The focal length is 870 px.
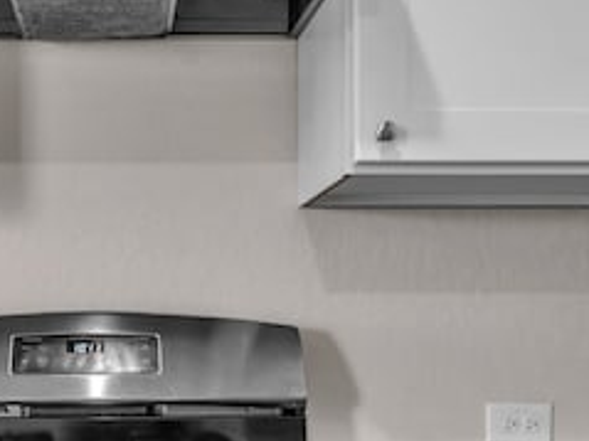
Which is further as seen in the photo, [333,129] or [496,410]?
[496,410]

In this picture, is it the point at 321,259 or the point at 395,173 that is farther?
the point at 321,259

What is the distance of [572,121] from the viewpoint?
4.99 feet

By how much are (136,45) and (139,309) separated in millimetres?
517

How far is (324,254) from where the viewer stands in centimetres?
179

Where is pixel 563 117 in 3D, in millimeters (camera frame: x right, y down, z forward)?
(402, -152, 1518)

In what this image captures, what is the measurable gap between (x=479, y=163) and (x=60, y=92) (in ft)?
2.58

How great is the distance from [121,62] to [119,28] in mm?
126

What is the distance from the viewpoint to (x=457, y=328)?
1840 millimetres

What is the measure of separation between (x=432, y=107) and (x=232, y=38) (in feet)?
1.63

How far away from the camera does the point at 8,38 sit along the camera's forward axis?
169cm

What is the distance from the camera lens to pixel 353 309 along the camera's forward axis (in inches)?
70.7

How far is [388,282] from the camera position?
1.82 metres

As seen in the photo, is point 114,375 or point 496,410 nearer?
point 114,375

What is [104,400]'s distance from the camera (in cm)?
152

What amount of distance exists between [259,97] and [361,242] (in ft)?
1.15

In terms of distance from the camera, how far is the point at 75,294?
1.66 metres

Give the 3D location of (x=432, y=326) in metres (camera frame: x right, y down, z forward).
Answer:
(0.27, 0.22, 1.83)

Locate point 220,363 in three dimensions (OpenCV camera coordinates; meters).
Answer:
(-0.13, 0.26, 1.60)

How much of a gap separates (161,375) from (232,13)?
704 mm

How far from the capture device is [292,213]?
1787 millimetres
